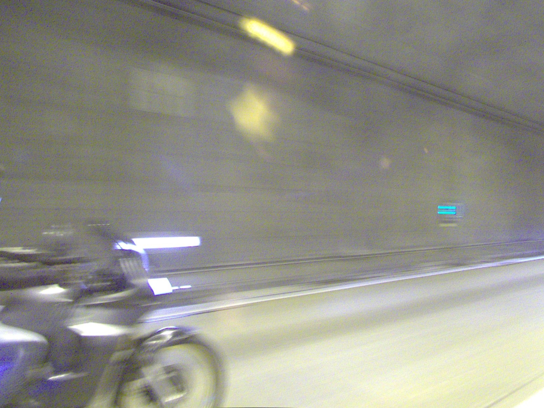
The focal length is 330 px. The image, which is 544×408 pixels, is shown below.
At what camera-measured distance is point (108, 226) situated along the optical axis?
18.6ft

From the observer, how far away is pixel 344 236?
354 inches

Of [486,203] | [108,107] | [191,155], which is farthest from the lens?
[486,203]

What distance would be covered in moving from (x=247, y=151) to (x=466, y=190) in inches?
364

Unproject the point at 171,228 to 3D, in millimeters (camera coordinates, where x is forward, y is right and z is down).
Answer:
(6347, -1935, 463)

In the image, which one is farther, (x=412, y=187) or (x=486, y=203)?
(x=486, y=203)

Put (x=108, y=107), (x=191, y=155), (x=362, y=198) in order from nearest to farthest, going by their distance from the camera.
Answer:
(x=108, y=107) < (x=191, y=155) < (x=362, y=198)

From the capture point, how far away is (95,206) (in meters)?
5.63

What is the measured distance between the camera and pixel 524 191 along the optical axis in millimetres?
15319

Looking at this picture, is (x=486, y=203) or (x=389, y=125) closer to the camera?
(x=389, y=125)

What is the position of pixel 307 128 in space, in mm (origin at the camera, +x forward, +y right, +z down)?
(8045, 824, -1725)

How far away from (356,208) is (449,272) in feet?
8.60

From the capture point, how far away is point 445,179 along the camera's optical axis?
38.3ft

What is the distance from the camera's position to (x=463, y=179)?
12300 mm

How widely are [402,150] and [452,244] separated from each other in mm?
4242

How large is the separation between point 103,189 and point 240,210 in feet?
8.86

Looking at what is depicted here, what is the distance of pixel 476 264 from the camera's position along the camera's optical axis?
29.5 ft

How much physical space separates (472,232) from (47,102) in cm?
1372

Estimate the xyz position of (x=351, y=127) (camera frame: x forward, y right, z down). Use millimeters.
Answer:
(8915, 2065, -1929)

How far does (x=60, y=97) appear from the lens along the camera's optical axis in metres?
5.19

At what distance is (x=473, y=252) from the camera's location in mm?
10831

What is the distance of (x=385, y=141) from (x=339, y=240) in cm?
314

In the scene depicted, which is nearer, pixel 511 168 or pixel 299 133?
pixel 299 133
